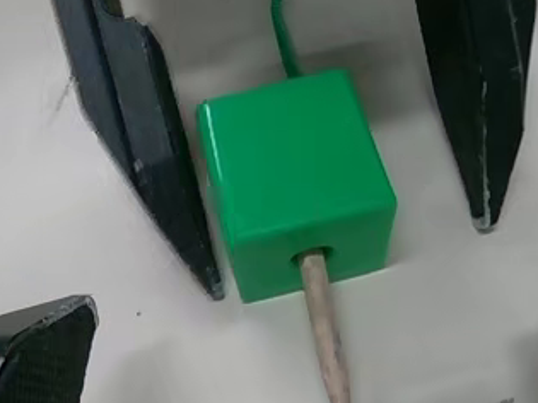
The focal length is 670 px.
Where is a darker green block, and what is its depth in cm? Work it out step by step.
Pixel: (298, 173)
Endpoints: (276, 85), (317, 249)
Apparent size = √((317 − 276)² + (249 − 85)²) = 169 px
Real size ≈ 3.0 cm
Depth = focal length × real size / apparent size = 670 × 3.0 / 169 = 11.9 cm
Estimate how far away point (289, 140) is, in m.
0.115
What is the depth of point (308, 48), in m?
0.153
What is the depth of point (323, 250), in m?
0.119
